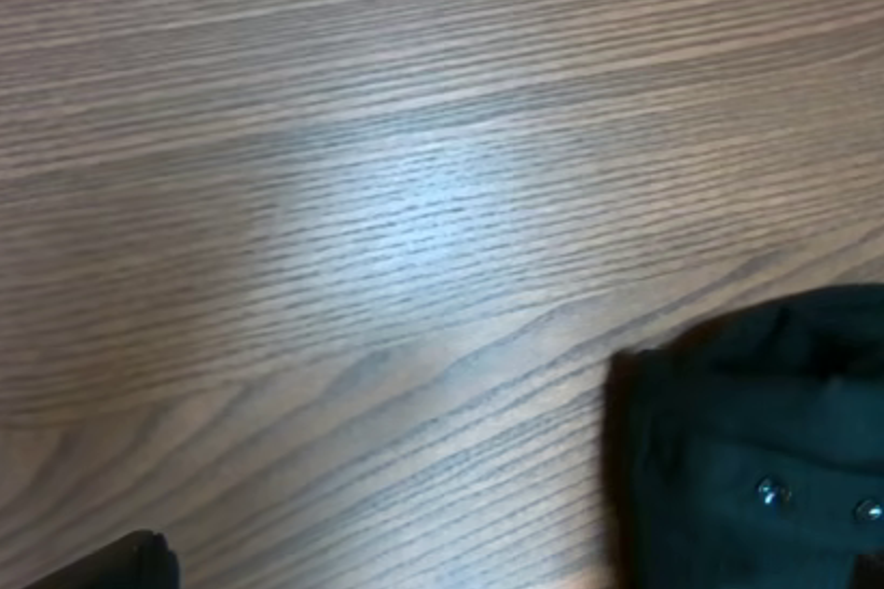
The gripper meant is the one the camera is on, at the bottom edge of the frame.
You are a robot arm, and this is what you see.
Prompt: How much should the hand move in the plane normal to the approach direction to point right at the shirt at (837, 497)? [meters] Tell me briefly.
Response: Go 0.117 m right and 0.095 m down.

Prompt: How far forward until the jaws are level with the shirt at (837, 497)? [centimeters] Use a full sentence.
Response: The approach-axis offset between the TCP and the shirt at (837, 497) is 12.8 cm.

